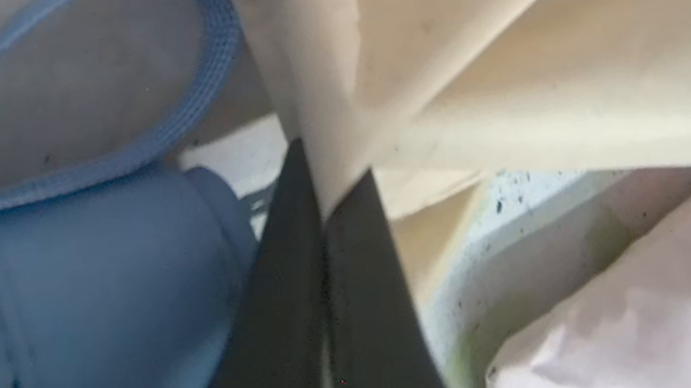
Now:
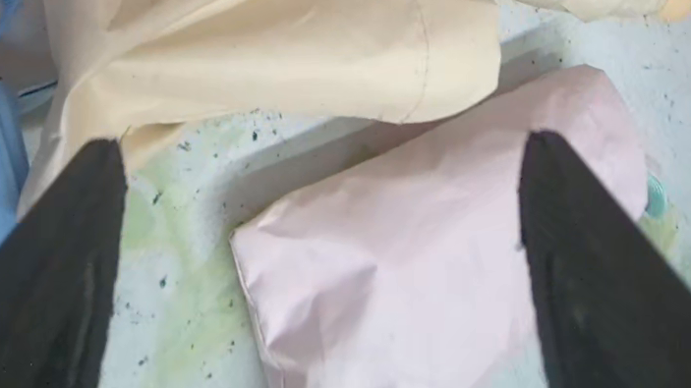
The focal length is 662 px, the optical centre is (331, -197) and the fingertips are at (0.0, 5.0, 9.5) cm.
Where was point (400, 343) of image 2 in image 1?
out of view
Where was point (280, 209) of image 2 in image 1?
[557, 340]
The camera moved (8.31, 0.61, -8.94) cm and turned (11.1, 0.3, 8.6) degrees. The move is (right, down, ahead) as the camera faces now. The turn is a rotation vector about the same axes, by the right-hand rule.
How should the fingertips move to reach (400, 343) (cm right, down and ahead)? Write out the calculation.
In image 1: out of view, so can't triangulate
Estimated depth ≈ 20.3 cm
Right of the camera ≈ 2.2 cm
Down from the camera ≈ 15.6 cm
From the fingertips = (right, down, depth) − fingertips = (2.2, 15.6, 20.3) − (0.0, 5.0, 9.5) = (2.2, 10.6, 10.8) cm
Between the fingers? no
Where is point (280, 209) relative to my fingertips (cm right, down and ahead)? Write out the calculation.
In image 1: (557, 340)
Lens distortion: small
Without the rotation = (557, 340) rotated by (-11.1, -0.3, -8.6) degrees = (703, 541)
Shift in x = 703 − 280 = 423 px
Pixels from centre = 703 − 331 = 372 px
Depth = (focal length × move right − pixels from centre × move ahead) ÷ shift = (662 × 8.31 − 372 × (-8.94)) ÷ 423 = (5501.22 − (-3325.68)) ÷ 423 = 8826.9 ÷ 423 = 20.9 cm
Right of the camera ≈ -1.6 cm
Down from the camera ≈ 12.0 cm
From the fingertips = (right, down, depth) − fingertips = (-1.6, 12.0, 20.9) − (0.0, 5.0, 9.5) = (-1.6, 7.0, 11.4) cm
Between the fingers? no
